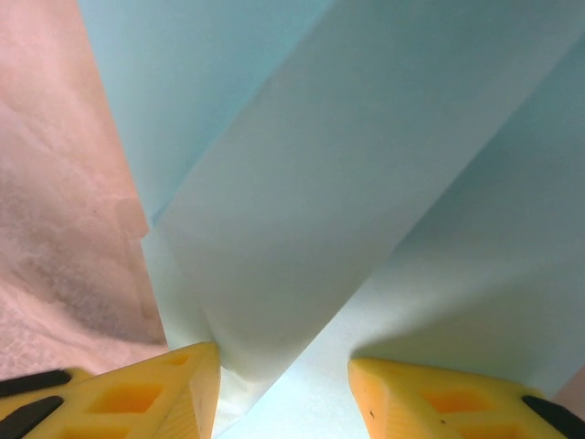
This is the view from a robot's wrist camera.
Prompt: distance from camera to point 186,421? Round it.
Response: about 7 centimetres

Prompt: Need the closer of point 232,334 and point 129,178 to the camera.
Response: point 129,178

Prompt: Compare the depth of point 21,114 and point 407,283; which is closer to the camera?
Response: point 407,283

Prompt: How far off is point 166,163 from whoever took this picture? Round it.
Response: about 7 centimetres

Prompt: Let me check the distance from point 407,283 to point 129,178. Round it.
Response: about 6 centimetres

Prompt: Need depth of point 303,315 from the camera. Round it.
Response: about 8 centimetres

